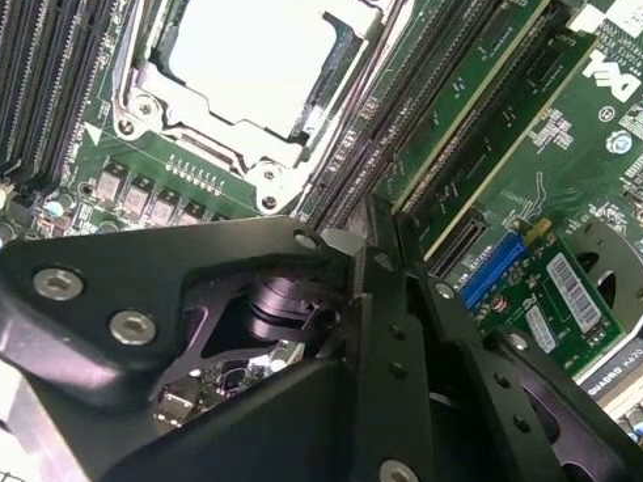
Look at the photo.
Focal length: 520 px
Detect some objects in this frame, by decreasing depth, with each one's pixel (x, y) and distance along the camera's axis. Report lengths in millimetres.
1. blue silver capacitor: [63, 203], 192 mm
2. green RAM module: [548, 296], 163 mm

